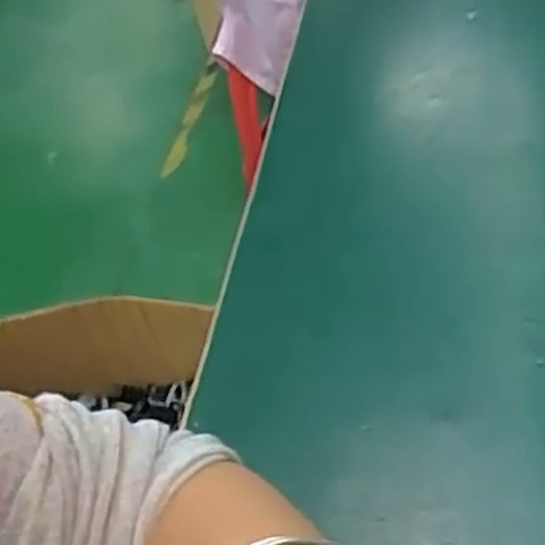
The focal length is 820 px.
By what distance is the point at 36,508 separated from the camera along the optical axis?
267 millimetres

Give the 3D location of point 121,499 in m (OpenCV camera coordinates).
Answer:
(-0.052, 0.079, 0.282)

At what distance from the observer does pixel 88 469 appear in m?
0.28

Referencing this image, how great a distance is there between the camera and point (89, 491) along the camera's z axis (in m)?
0.28

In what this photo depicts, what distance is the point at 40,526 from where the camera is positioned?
0.27m

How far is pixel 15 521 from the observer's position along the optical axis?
0.860 feet

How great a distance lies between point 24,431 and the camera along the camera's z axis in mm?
279

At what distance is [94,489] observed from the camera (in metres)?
0.28

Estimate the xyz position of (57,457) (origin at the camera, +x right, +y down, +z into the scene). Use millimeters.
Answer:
(-70, 63, 277)

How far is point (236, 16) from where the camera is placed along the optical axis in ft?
4.72

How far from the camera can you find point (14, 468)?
0.27m

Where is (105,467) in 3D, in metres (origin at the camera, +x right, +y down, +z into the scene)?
(-0.057, 0.069, 0.286)

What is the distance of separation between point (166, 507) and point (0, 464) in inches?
2.18
